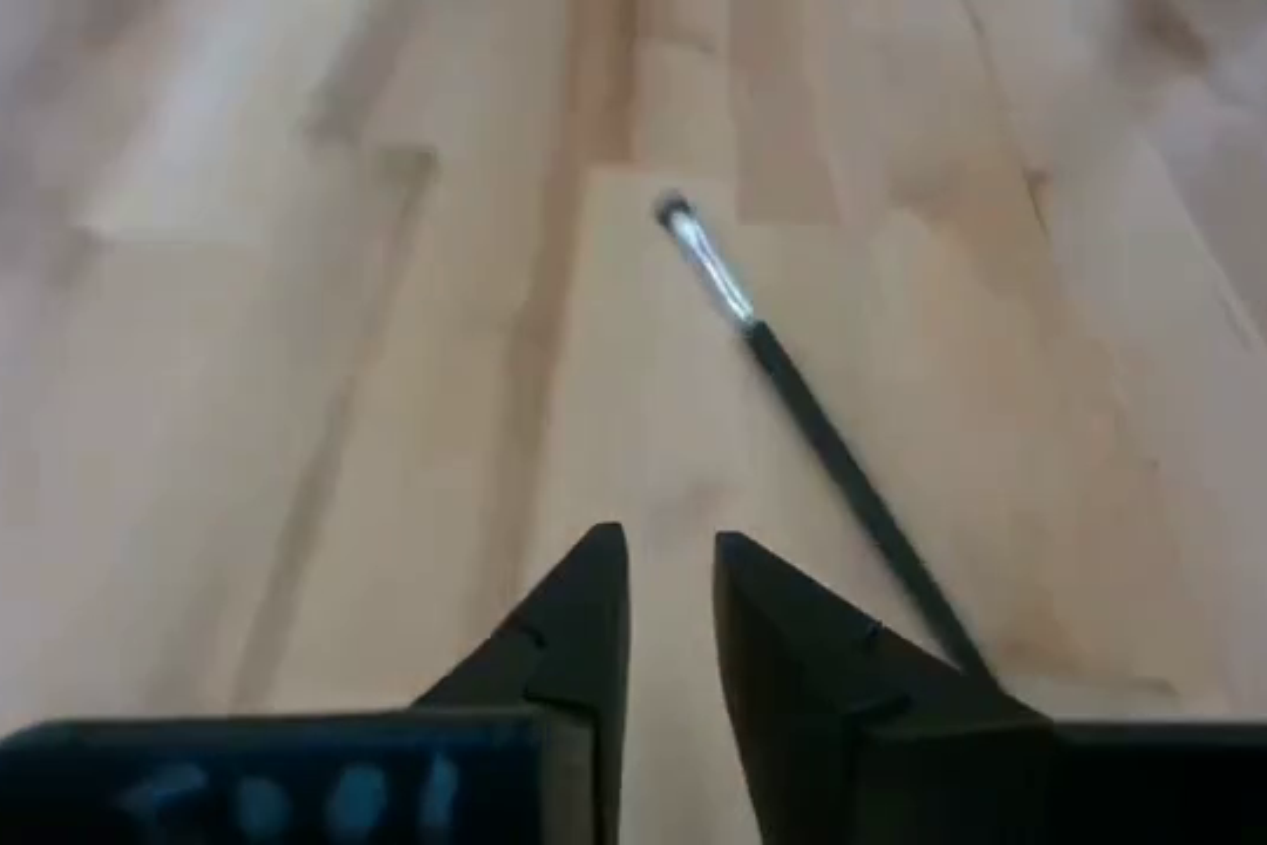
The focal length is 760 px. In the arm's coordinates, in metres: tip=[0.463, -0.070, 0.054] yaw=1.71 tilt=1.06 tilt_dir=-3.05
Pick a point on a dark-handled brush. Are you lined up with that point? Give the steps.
Dark-handled brush: at (805, 402)
Spot straight below the gripper: (651, 672)
Offset right in the picture ≈ 0.038 m
Offset up in the picture ≈ 0.062 m
Picture right, in the arm's axes = (cos(yaw), sin(yaw)) = (cos(1.71), sin(1.71)) = (-0.139, 0.990)
Picture up, in the arm's axes = (-sin(yaw), cos(yaw)) = (-0.990, -0.139)
Move = offset right × picture right + offset up × picture up = 0.038 × (-0.139, 0.990) + 0.062 × (-0.990, -0.139) = (-0.067, 0.029) m
New position = tip + move = (0.463, -0.070) + (-0.067, 0.029) = (0.396, -0.041) m
Distance to move = √((-0.067)² + 0.029²) = 0.073 m
Lined up (within 0.02 m)? 0.073 ≥ 0.02, so no
